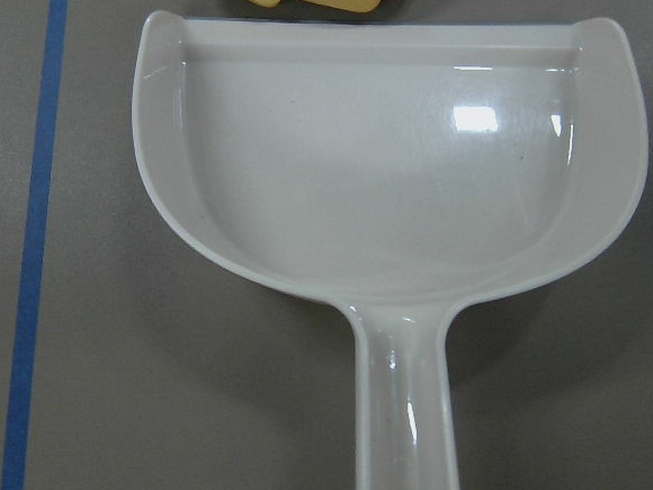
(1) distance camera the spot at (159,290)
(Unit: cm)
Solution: 24.7 cm
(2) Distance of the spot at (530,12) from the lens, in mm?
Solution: 285 mm
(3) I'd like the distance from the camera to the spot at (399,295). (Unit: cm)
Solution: 22.6 cm
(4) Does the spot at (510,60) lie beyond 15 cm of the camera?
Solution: Yep
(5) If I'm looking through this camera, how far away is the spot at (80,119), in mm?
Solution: 270 mm
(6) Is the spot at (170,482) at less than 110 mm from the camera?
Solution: Nope
